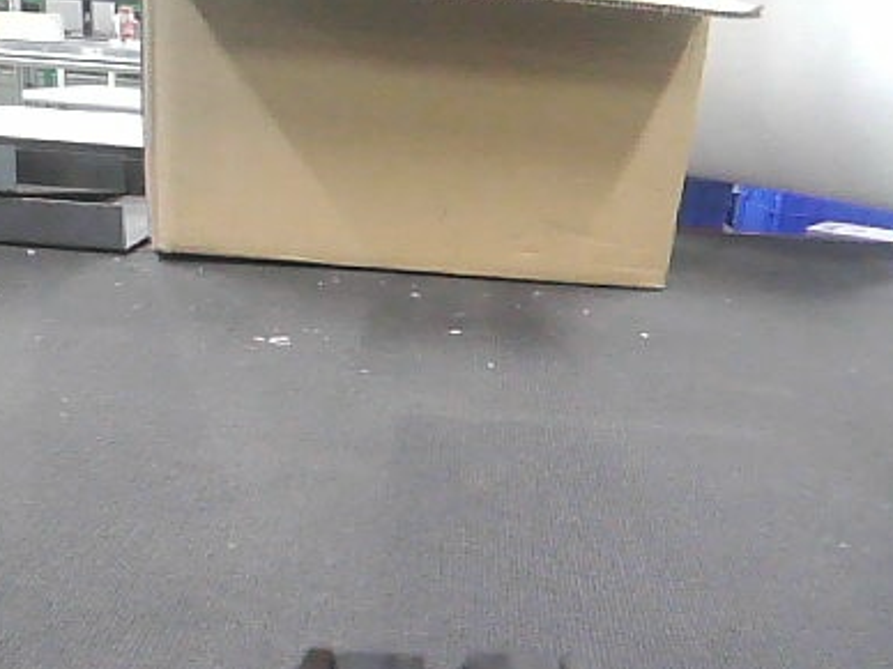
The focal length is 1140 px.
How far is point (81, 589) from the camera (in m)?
0.420
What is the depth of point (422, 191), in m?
0.923
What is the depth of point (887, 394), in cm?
73.1
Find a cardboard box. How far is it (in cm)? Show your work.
Location: (489, 134)
Edges: (148, 136), (691, 136)
Apparent size = 691 - 148 = 543 px
Physical size ≈ 43.4 cm
Depth = focal length × physical size / apparent size = 1140 × 43.4 / 543 = 91.1 cm
